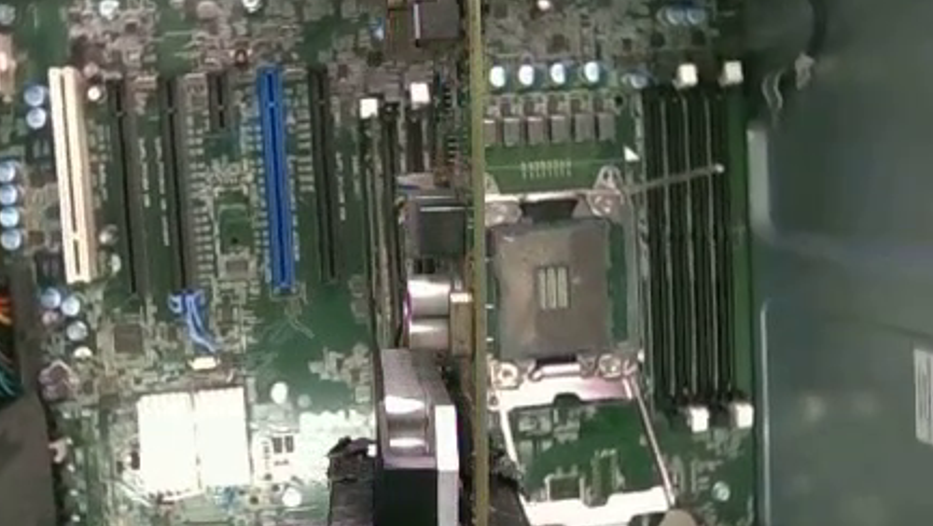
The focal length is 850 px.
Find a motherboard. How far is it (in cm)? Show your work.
Location: (205, 134)
Edge pixels: (36, 311), (741, 221)
Size in the image = √((741 − 36)² + (311 − 221)²) = 711 px
Actual size ≈ 30.3 cm
Depth = focal length × actual size / size in the image = 850 × 30.3 / 711 = 36.2 cm
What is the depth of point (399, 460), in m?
0.121
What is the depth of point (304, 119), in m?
0.354
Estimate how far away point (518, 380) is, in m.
0.363
